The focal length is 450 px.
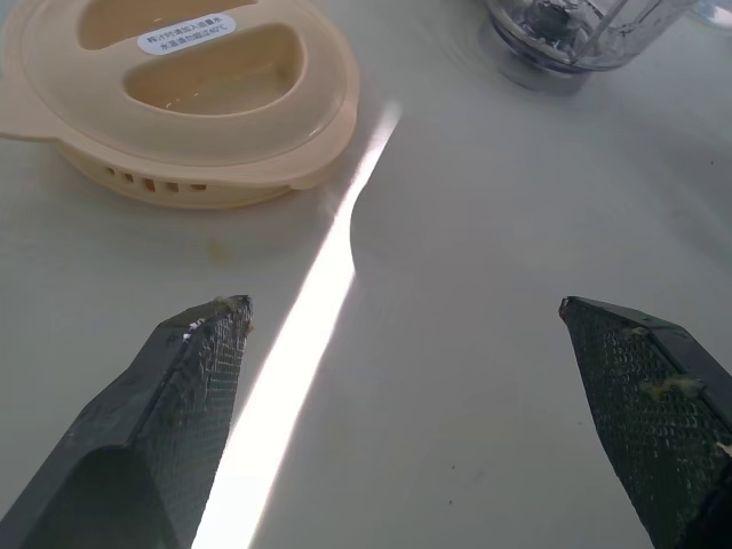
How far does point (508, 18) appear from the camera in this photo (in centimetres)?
24.8

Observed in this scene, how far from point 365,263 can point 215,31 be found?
111mm

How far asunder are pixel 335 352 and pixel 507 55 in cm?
22.5

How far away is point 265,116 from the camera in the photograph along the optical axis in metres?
0.167

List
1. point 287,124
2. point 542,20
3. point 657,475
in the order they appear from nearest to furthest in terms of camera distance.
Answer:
1. point 657,475
2. point 287,124
3. point 542,20

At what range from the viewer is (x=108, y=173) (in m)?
0.154

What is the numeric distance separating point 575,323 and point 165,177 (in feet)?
0.427

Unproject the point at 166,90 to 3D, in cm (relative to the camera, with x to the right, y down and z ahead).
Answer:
(-7.6, -7.1, 17.2)

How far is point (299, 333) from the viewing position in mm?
157

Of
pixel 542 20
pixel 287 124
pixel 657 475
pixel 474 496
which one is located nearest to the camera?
pixel 657 475

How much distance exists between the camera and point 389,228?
18.8 centimetres

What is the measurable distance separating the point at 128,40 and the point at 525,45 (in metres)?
0.197

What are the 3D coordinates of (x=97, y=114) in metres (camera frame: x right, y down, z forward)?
(-0.089, -0.053, 0.149)

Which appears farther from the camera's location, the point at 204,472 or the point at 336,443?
the point at 336,443

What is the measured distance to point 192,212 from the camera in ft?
0.551

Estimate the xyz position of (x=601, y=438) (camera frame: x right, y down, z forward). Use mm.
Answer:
(45, 31, 86)

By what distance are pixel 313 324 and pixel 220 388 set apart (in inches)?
3.10

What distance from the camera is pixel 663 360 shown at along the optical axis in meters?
0.068

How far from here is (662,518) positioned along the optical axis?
6.7 centimetres

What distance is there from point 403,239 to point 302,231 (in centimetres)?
4.1

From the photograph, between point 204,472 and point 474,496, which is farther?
point 474,496

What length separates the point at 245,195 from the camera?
0.171m

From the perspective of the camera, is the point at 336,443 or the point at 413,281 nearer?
the point at 336,443
